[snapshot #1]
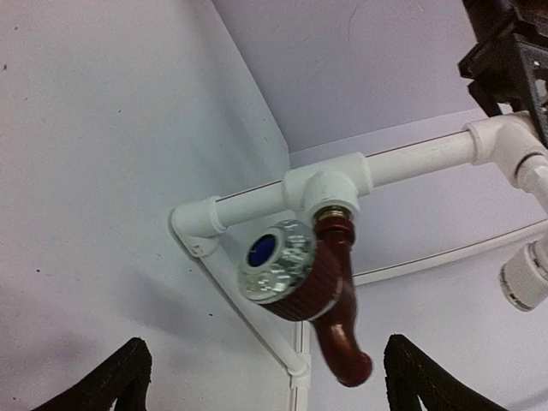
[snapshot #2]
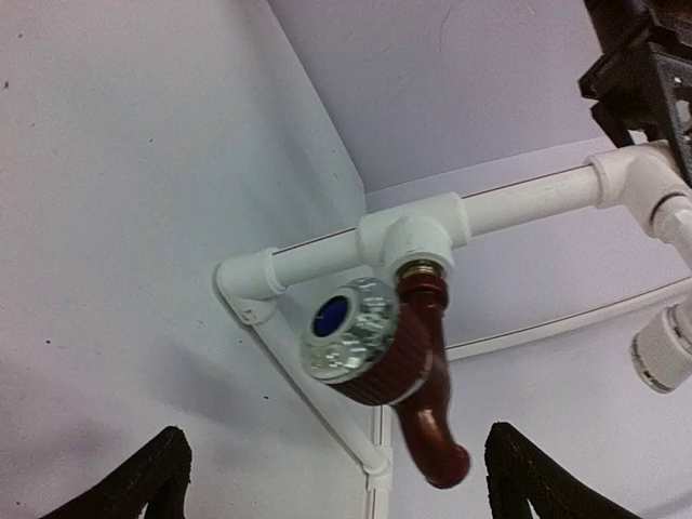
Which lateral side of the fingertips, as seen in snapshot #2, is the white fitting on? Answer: Right.
